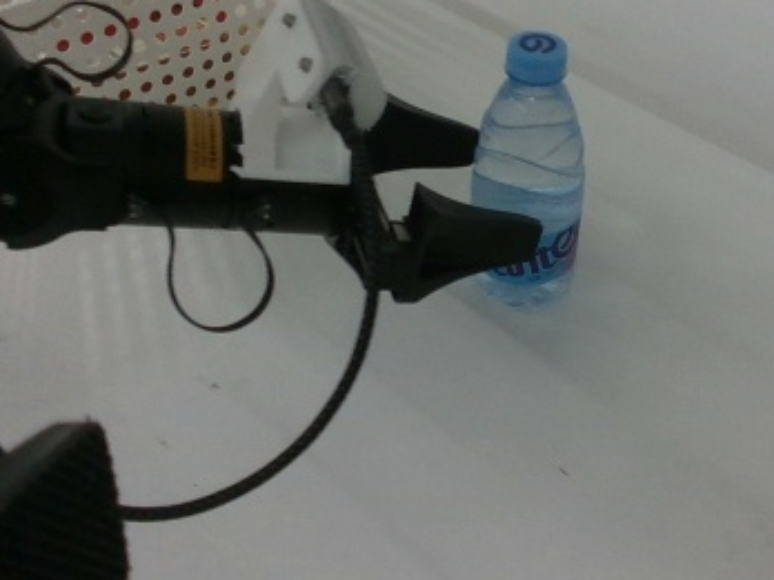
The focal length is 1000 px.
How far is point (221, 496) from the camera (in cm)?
49.8
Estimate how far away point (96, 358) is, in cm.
56.7
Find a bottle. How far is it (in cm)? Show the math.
Location: (528, 174)
Edges: (474, 170), (583, 170)
Size in the image = 583 - 474 = 109 px
Physical size ≈ 6.0 cm
Depth = focal length * physical size / size in the image = 1000 * 6.0 / 109 = 55.0 cm
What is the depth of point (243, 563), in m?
0.472
